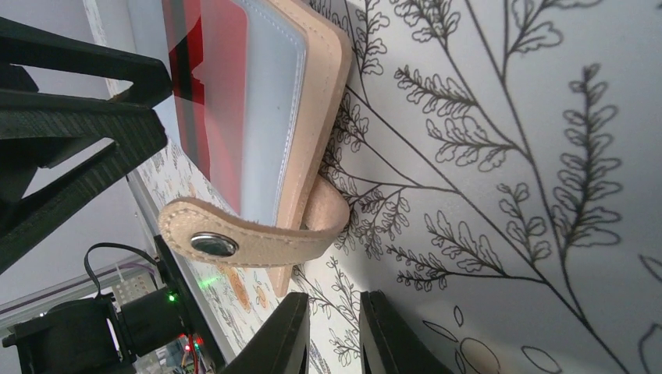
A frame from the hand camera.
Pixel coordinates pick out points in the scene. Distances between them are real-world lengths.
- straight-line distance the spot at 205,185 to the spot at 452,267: 16.9 centimetres
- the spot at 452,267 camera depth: 6.9 centimetres
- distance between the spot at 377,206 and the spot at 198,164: 12.1 centimetres
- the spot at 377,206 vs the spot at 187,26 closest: the spot at 377,206
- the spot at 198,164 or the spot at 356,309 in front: the spot at 356,309
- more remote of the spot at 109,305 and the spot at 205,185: the spot at 109,305
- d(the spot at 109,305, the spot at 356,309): 38.0 centimetres
